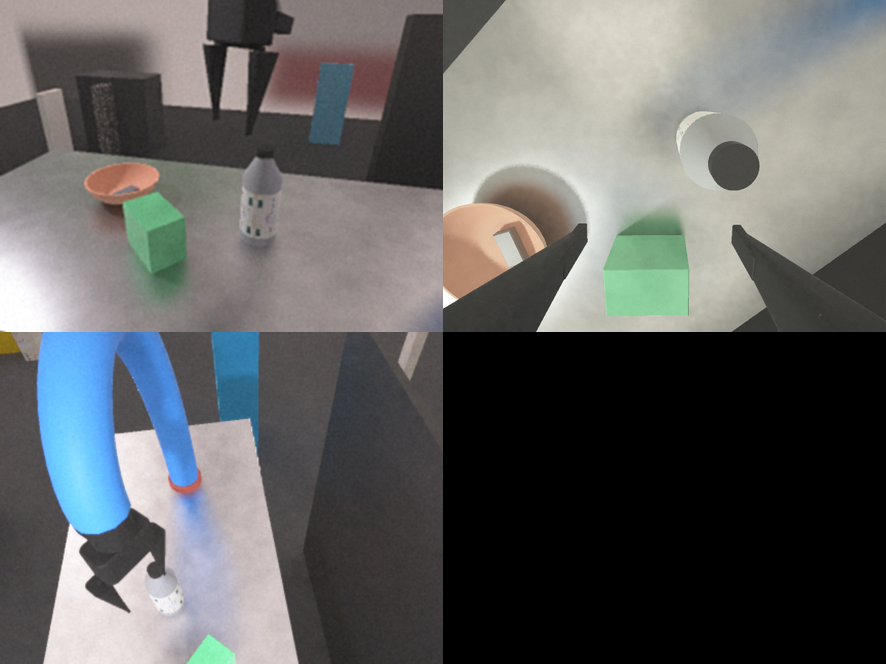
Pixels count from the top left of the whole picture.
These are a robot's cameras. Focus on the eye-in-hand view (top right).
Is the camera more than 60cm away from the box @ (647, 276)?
No

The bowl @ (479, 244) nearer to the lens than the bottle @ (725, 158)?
No

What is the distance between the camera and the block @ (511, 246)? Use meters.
0.337m

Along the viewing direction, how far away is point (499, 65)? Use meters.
0.304m

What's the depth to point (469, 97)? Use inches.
12.3in

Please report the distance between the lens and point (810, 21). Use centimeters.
29.0cm

